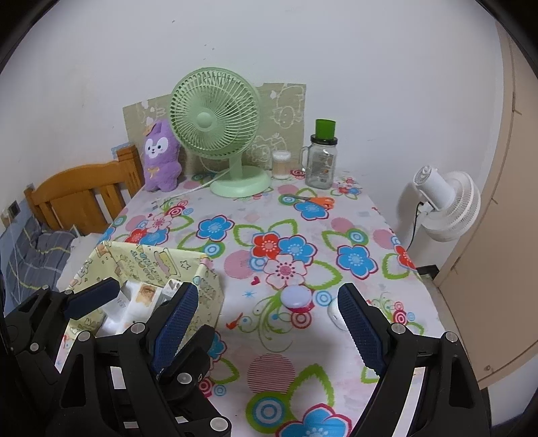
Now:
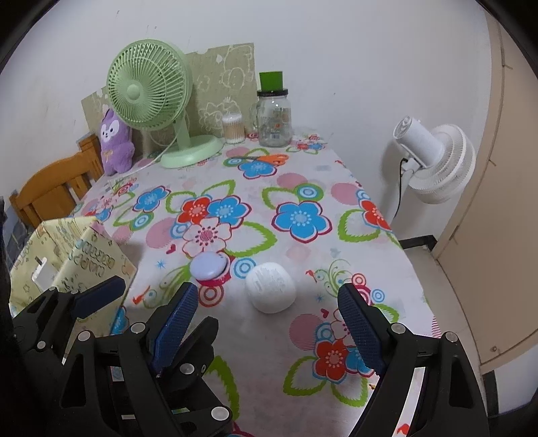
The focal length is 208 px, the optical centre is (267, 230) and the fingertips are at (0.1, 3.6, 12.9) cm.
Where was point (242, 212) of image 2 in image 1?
[311, 252]
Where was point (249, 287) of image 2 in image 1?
[335, 313]
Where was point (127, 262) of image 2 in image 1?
[220, 292]
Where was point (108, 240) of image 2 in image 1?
[214, 275]
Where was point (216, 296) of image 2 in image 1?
[306, 320]
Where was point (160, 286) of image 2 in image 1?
[254, 313]
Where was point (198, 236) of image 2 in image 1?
[278, 270]
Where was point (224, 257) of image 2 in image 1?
[308, 290]
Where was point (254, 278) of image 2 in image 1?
[335, 307]
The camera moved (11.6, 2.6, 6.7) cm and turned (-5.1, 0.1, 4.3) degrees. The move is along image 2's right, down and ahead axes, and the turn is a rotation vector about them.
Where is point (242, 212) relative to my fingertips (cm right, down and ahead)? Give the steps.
In image 1: (311, 252)
Lens distortion: small
With the camera's turn undone = (311, 252) rotated by (5.1, -0.1, -4.3) degrees = (311, 230)
Disparity in x = 311 − 242 = 69 px
Pixels from centre = 311 − 267 = 44 px
Depth = (focal length × move right − pixels from centre × move ahead) ÷ disparity = (208 × 11.6 − 44 × 6.7) ÷ 69 = (2412.8 − 294.8) ÷ 69 = 2118 ÷ 69 = 30.7 cm
Right of the camera = (x − centre x) × depth ÷ focal length = (242 − 267) × 30.7 ÷ 208 = -3.7 cm
Down from the camera = (y − centre y) × depth ÷ focal length = (212 − 230) × 30.7 ÷ 208 = -2.7 cm
From the fingertips = (right, down, depth) − fingertips = (-3.7, -2.7, 30.7) − (0.1, 3.6, 12.9) = (-3.8, -6.3, 17.8) cm
Between the fingers? no
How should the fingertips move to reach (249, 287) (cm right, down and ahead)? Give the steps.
In image 1: (335, 313)
Lens distortion: too large to triangulate
Depth by eye ≈ 19.4 cm
Right of the camera ≈ -1.7 cm
Down from the camera ≈ 5.5 cm
From the fingertips = (right, down, depth) − fingertips = (-1.7, 5.5, 19.4) − (0.1, 3.6, 12.9) = (-1.8, 1.9, 6.5) cm
Between the fingers? no
